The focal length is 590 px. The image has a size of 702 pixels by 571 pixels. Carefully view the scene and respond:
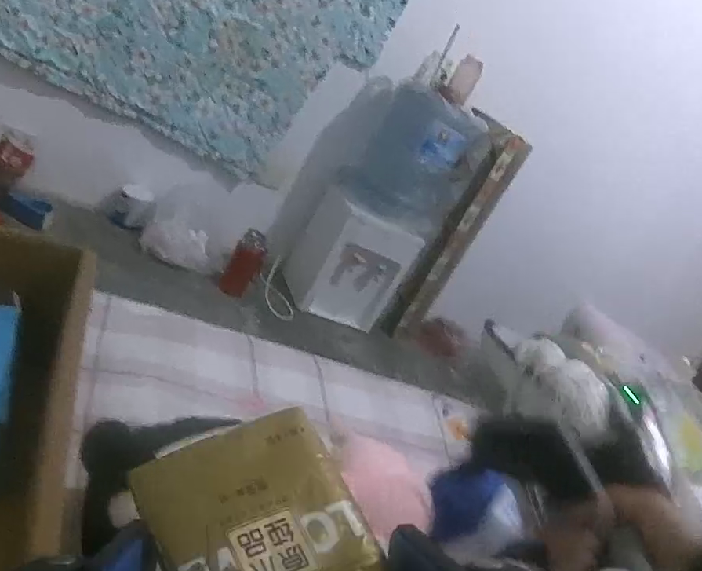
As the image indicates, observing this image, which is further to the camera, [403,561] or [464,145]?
[464,145]

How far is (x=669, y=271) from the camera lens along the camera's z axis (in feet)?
7.79

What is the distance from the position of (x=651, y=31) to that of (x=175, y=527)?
2.35 metres

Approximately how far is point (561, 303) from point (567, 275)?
0.404 ft

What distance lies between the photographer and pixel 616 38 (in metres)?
1.85

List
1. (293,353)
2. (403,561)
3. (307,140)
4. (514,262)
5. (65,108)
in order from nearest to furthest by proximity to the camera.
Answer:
(403,561), (293,353), (65,108), (307,140), (514,262)

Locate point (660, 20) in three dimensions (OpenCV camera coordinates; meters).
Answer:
(1.176, -1.050, 1.864)

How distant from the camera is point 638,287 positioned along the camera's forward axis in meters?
2.35

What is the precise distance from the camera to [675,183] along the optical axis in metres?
2.18

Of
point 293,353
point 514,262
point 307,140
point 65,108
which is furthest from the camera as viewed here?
point 514,262

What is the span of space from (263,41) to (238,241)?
605 mm

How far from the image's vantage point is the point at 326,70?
168.5 cm

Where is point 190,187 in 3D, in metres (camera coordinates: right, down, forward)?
(-0.458, -0.297, 1.678)

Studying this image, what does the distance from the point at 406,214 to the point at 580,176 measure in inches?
30.05

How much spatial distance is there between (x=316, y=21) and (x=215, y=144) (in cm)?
47.3

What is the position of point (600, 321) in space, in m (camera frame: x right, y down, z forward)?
(0.755, 0.081, 1.683)

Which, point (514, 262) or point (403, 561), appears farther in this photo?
point (514, 262)

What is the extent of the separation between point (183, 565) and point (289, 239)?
5.881 ft

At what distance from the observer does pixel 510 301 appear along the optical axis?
2172mm

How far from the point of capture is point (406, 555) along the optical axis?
11.7cm

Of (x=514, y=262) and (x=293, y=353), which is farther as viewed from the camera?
(x=514, y=262)

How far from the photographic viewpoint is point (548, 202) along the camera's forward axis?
2.03 meters

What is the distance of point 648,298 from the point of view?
240.6 centimetres
